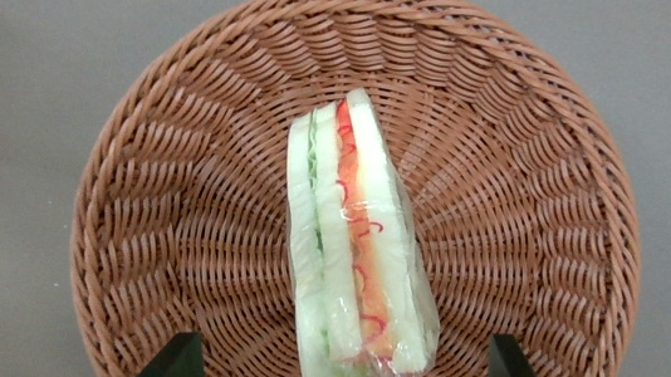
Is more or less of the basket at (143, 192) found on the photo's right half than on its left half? Less
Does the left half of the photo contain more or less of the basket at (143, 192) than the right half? More
